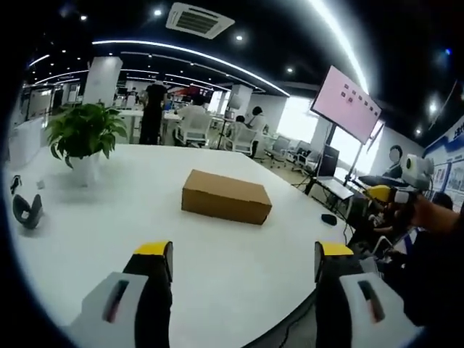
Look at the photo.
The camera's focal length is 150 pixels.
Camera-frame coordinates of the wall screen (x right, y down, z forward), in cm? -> 70.0, -48.0, 74.6
